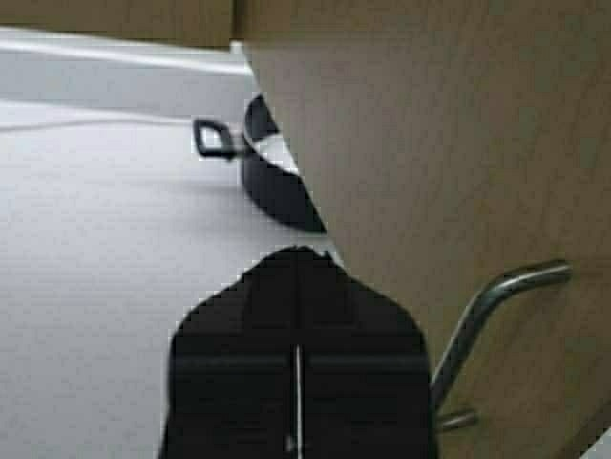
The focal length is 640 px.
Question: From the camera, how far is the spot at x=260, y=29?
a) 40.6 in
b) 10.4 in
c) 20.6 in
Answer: c

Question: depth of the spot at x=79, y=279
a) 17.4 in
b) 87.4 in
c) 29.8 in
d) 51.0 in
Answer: c

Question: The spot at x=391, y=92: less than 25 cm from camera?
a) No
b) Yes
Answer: a

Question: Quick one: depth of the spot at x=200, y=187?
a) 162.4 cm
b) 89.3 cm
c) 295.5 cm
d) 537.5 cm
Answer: b

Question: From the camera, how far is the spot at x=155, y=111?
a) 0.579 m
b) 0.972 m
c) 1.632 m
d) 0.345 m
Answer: b

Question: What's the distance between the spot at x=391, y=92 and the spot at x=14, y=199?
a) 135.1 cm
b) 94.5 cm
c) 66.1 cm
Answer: c

